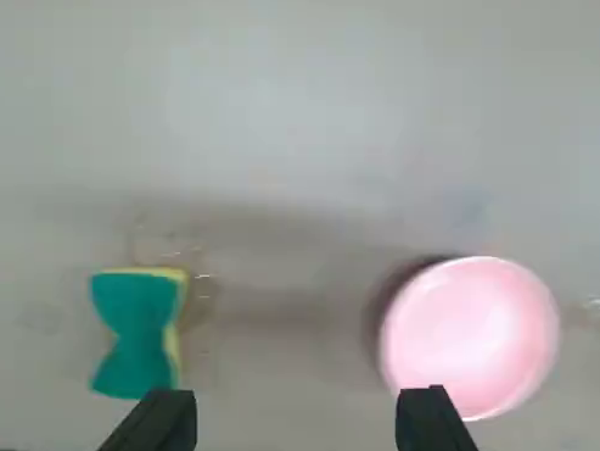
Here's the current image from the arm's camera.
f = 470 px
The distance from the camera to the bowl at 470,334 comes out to 40 cm.
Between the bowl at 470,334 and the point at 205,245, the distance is 24 cm.
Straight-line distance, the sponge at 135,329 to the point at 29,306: 9 cm.
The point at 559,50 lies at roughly 38 cm from the camera.
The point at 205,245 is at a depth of 39 cm.
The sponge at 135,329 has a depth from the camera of 37 cm.
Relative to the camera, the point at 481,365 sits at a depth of 40 cm.
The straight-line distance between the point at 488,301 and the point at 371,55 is 23 cm.
